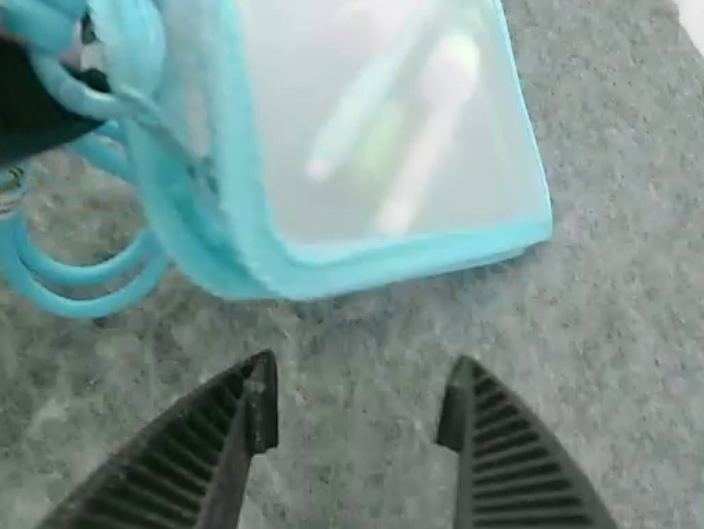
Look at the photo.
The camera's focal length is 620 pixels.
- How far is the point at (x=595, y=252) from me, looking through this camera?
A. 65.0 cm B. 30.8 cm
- B
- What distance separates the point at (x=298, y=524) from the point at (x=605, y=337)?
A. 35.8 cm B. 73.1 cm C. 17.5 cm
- C
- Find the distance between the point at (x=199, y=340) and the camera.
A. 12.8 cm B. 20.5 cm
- B
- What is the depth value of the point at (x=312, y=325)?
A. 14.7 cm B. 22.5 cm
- B
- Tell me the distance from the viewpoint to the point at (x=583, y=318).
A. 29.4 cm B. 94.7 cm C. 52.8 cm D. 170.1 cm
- A
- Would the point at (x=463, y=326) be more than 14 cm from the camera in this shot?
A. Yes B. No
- A
